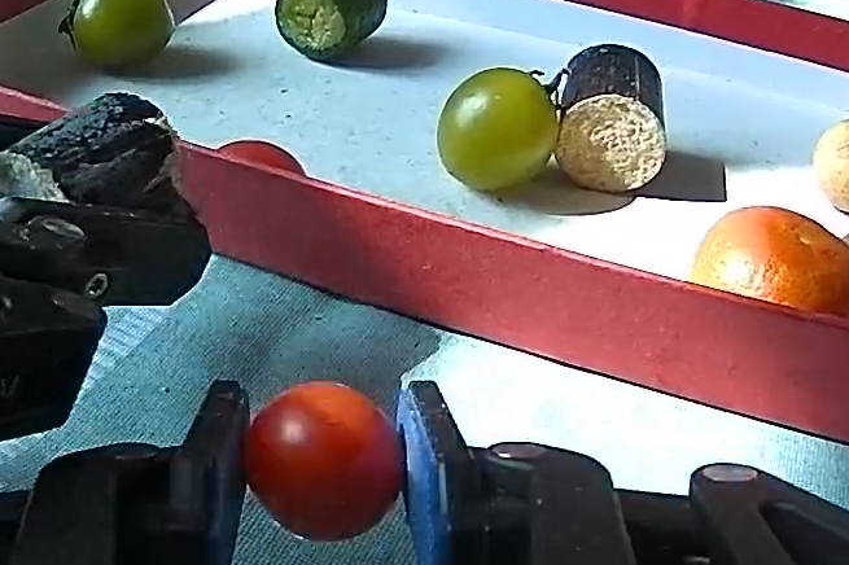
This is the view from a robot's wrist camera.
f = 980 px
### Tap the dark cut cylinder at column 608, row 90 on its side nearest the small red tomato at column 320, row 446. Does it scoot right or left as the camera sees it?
right

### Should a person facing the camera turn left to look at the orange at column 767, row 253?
yes

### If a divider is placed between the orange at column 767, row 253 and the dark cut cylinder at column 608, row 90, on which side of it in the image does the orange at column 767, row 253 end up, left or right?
right

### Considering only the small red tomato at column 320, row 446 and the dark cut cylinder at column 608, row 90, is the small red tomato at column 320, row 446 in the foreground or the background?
the foreground

